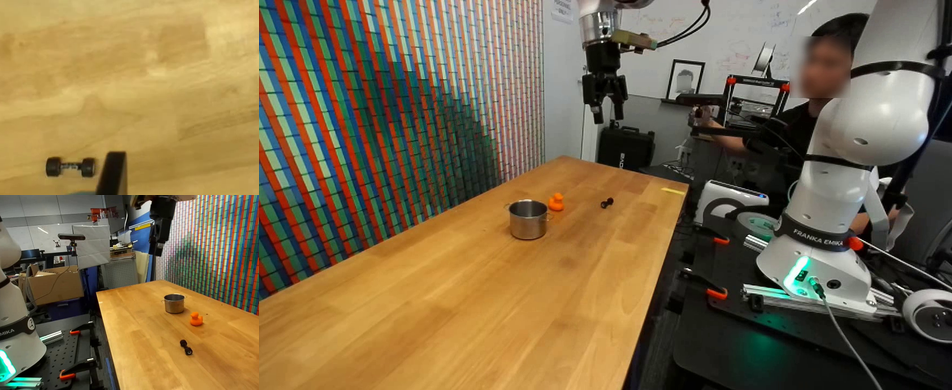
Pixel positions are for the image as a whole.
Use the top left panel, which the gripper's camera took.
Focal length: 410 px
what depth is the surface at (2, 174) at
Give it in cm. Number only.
46.1
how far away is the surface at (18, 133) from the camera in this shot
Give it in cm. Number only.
45.8
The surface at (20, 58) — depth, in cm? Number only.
45.7
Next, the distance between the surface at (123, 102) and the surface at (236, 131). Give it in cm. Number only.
12.6
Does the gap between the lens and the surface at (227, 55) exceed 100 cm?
Nope.
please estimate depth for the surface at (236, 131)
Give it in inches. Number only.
17.3
